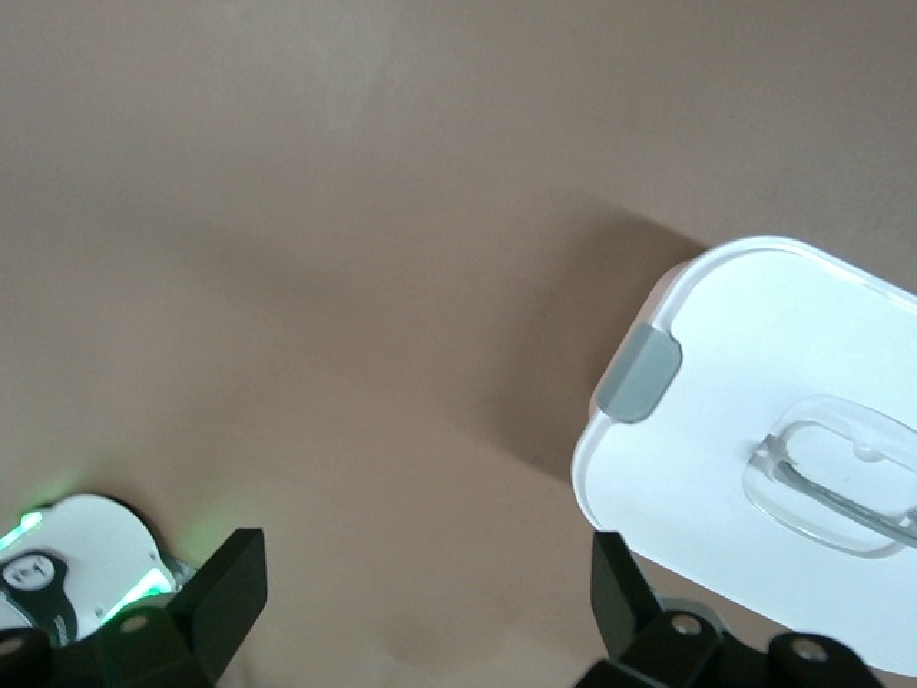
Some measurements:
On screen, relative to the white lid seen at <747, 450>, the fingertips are lower.
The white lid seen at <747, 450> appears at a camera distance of 0.373 m.
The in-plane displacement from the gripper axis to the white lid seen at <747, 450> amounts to 0.202 m right and 0.024 m down.
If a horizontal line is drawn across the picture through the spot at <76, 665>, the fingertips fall above it.
